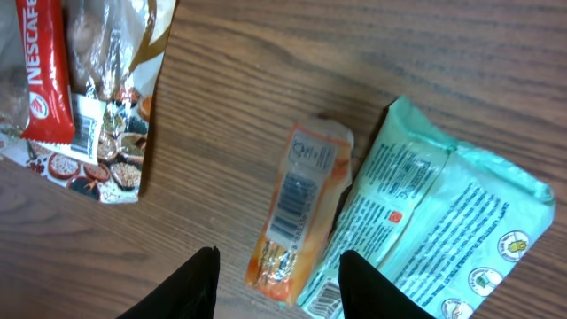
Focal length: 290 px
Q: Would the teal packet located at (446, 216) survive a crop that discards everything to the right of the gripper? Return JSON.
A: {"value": "no"}
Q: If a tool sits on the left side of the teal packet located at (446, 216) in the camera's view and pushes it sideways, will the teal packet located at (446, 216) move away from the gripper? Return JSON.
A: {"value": "yes"}
